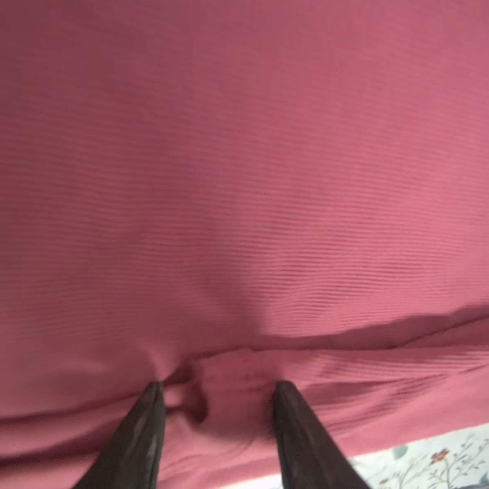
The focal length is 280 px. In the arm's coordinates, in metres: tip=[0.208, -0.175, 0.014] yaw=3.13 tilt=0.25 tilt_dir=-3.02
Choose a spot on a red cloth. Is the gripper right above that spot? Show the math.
Red cloth: pixel (222, 195)
Spot straight below the gripper: (213, 375)
Gap right in the picture ≈ 0.003 m
Gap up in the picture ≈ 0.063 m
Picture right, in the arm's axes = (cos(yaw), sin(yaw)) = (cos(3.13), sin(3.13)) = (-1.000, 0.012)
Picture up, in the arm's axes = (-sin(yaw), cos(yaw)) = (-0.012, -1.000)
Move = gap right × picture right + gap up × picture up = 0.003 × (-1.000, 0.012) + 0.063 × (-0.012, -1.000) = (-0.004, -0.063) m
Goal = tip + move = (0.208, -0.175) + (-0.004, -0.063) = (0.204, -0.238) m
Length of the move = √((-0.004)² + (-0.063)²) = 0.063 m
Lined up (within 0.02 m)? 0.063 ≥ 0.02, so no
